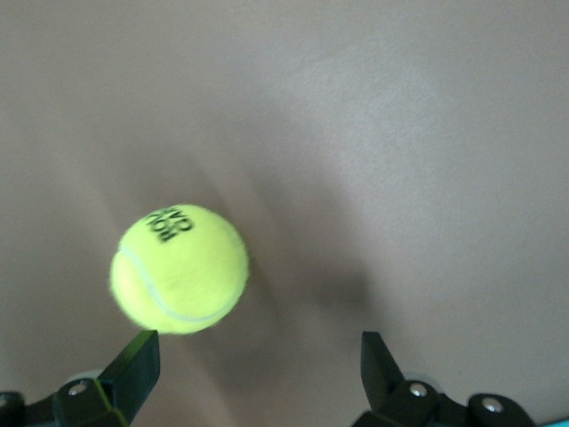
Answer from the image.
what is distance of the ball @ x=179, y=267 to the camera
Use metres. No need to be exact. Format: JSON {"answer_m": 0.15}
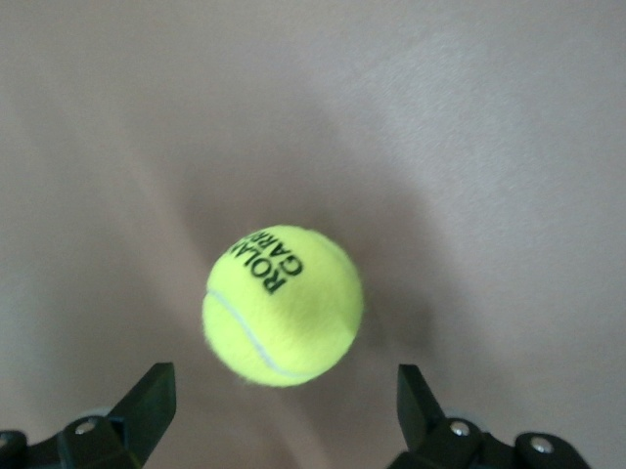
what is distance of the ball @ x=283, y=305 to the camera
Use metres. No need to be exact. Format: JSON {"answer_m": 0.13}
